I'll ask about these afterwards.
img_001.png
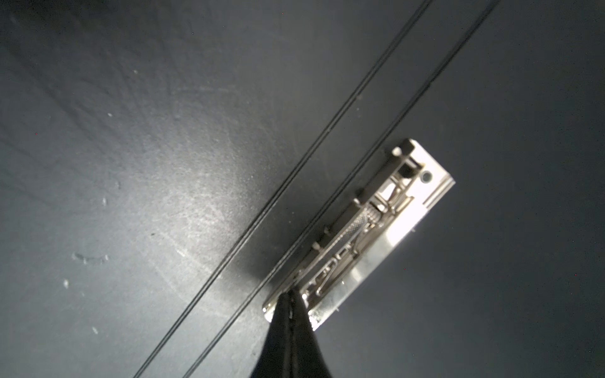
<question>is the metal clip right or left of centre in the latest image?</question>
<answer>right</answer>
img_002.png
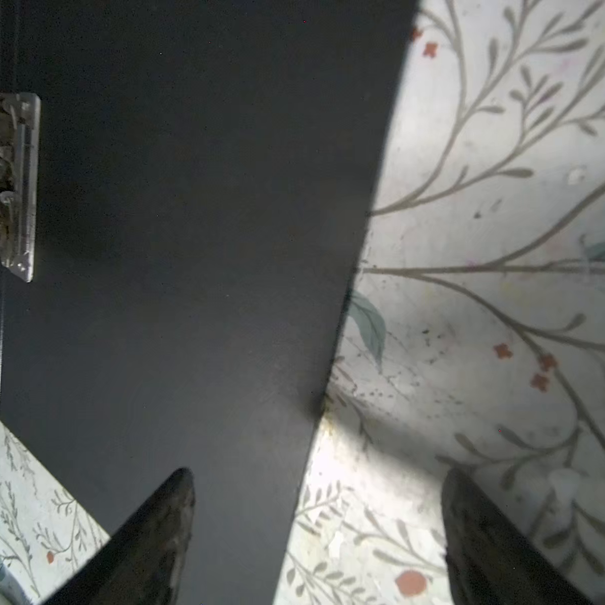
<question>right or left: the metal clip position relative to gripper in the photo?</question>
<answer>left</answer>
